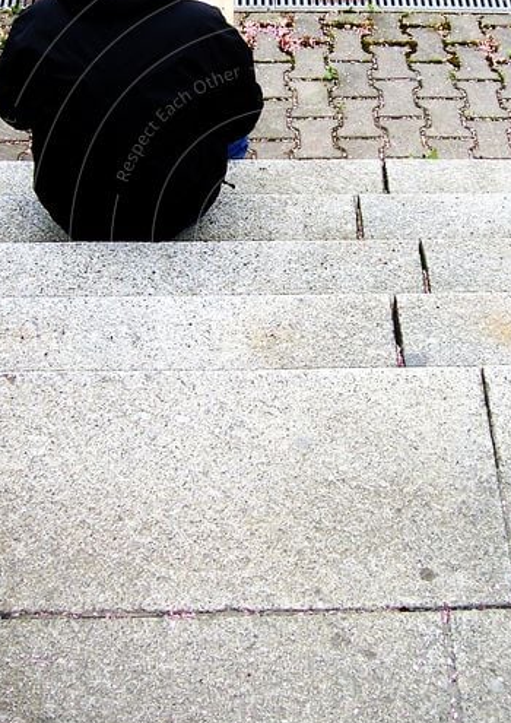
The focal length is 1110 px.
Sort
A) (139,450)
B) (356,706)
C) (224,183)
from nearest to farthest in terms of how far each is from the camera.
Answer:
(356,706)
(139,450)
(224,183)

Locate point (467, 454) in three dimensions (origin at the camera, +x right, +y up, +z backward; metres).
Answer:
(0.50, -0.22, -2.60)

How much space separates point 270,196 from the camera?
4422 mm

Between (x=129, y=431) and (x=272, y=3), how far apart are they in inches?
161

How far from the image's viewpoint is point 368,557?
2394mm

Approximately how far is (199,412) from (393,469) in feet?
1.58

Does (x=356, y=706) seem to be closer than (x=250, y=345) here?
Yes

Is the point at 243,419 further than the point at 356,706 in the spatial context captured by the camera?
Yes

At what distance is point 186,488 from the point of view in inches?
99.3

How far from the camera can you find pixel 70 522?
2.46 metres

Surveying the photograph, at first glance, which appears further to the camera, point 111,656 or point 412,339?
point 412,339

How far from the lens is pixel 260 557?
2400mm

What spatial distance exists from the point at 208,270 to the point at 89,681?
161 centimetres

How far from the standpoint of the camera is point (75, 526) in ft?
8.04

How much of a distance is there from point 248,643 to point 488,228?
2310 millimetres

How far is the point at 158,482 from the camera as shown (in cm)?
253

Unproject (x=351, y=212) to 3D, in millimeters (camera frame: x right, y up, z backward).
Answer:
(374, 583, -4293)

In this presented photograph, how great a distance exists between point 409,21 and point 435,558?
4298mm

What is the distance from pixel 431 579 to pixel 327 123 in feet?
11.6

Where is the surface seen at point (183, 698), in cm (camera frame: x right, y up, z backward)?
(-14, -65, -219)

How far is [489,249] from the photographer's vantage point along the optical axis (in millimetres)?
3737

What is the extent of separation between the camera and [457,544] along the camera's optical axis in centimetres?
242

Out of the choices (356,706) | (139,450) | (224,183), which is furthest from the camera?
(224,183)
